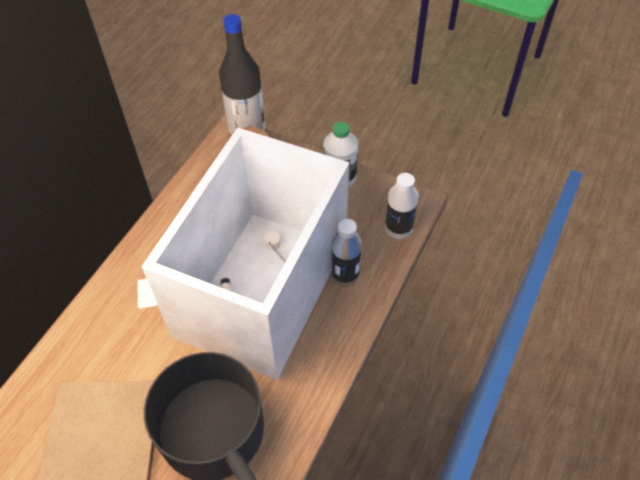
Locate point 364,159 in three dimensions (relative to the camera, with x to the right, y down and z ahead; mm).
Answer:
(162, -294, 2490)

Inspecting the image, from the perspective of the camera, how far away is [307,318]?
1175mm

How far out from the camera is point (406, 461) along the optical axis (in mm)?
1858

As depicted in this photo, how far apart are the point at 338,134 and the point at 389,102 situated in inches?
57.93

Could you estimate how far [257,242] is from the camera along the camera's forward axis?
49.95 inches

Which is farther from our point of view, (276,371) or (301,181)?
(301,181)

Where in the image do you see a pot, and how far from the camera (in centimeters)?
[206,416], 107.6 centimeters

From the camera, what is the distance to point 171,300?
1.033 metres

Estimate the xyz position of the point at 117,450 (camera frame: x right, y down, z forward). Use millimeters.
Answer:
(-306, 318, 1030)

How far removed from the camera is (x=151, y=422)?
1.014 meters

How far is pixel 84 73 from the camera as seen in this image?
149.5 centimetres

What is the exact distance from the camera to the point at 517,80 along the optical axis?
245.8cm

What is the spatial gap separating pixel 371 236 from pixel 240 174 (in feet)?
0.900

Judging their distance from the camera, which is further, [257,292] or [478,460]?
[478,460]

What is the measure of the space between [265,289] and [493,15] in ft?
7.272

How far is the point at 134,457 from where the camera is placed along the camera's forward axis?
1024 millimetres

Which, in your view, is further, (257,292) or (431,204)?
(431,204)

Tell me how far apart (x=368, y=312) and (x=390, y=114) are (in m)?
1.570
